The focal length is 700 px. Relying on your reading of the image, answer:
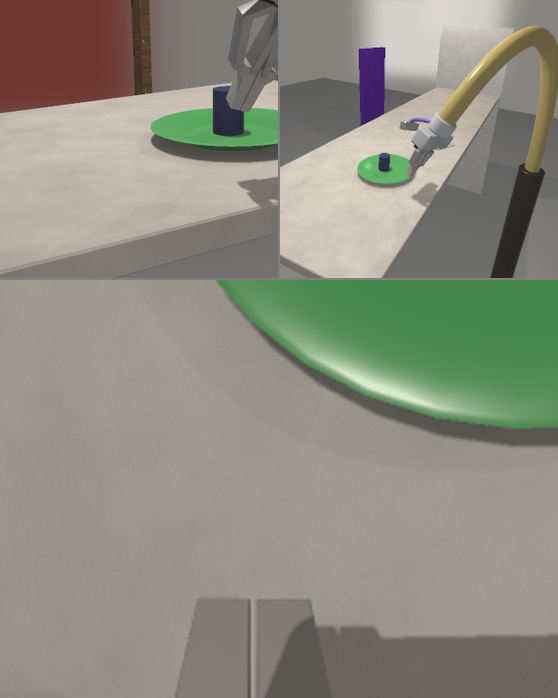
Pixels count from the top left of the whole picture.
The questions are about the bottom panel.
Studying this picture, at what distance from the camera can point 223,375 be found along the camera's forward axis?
0.195 metres

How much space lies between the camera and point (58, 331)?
0.207 meters

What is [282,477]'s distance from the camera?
193 mm

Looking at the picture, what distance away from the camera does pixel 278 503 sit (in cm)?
19.4

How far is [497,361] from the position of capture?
164 mm

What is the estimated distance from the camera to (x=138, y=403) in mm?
202

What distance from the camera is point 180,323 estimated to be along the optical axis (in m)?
0.197
